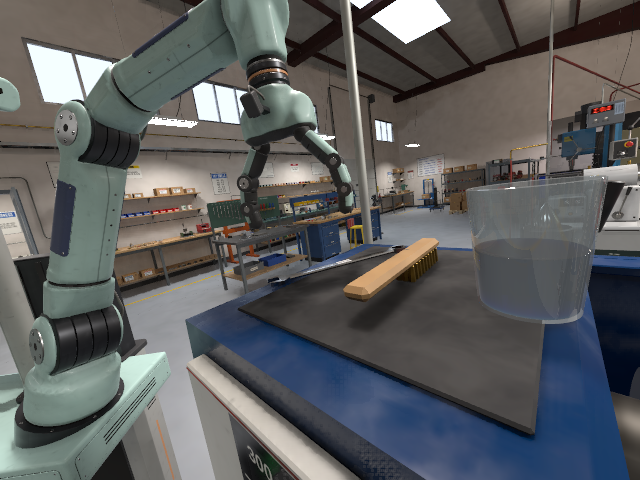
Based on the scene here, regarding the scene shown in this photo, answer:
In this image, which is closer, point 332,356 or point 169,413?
point 332,356

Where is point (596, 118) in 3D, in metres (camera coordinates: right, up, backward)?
(2.477, 1.089, -2.269)

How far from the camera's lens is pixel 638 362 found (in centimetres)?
43.8

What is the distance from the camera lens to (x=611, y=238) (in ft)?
6.712

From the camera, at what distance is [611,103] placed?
2.194 m

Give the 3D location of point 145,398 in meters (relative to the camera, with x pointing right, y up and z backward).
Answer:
(-0.445, -0.404, -0.646)

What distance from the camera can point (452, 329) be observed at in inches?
7.95

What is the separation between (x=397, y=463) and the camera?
116 mm

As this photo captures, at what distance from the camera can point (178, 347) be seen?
8.959 ft

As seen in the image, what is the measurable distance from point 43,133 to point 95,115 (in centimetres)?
599.5

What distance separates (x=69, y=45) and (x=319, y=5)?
5.072 metres

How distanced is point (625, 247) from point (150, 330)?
191.38 inches

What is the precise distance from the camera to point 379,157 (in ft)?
40.209

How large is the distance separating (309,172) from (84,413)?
876.9 cm

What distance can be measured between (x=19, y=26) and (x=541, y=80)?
14.485 meters

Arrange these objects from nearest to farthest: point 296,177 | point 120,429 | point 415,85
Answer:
point 120,429 < point 296,177 < point 415,85

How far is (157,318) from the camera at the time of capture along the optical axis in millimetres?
3569

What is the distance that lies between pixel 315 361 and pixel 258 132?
1.024 feet

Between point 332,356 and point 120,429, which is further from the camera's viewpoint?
point 120,429

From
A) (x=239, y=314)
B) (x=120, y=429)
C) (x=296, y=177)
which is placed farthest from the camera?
(x=296, y=177)

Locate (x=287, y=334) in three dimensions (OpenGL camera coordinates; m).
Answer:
(-0.030, -0.088, -0.235)

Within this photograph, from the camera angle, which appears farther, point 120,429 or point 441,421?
point 120,429

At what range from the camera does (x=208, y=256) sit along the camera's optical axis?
6104 mm
